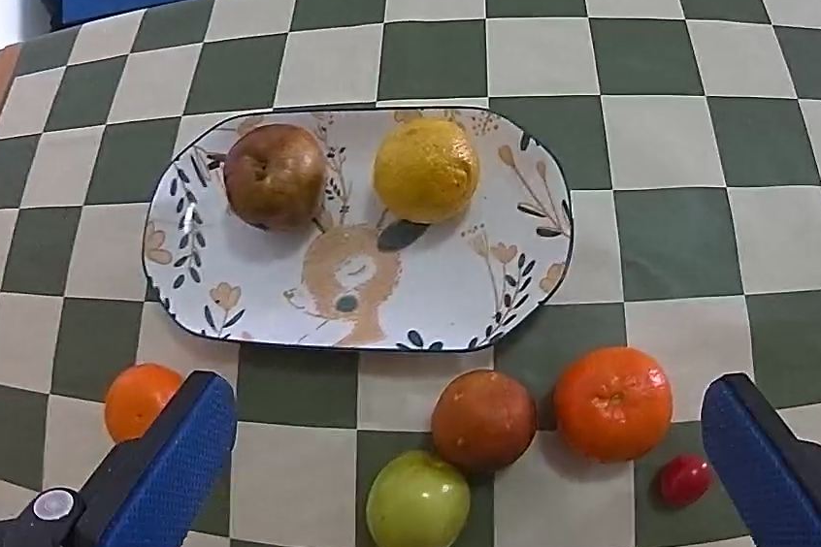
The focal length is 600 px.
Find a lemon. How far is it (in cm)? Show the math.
Pixel: (424, 167)
Endpoints: (426, 118), (426, 223)
Size in the image = 223 - 118 = 105 px
True size ~ 6.0 cm
Distance from the camera = focal length * true size / size in the image = 600 * 6.0 / 105 = 34.3 cm
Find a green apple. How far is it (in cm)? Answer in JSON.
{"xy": [419, 499], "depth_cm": 27.4}
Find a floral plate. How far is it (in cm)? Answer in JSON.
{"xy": [360, 280], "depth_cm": 36.3}
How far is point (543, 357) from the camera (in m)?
0.34
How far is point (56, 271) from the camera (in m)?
0.39
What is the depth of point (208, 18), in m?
0.48
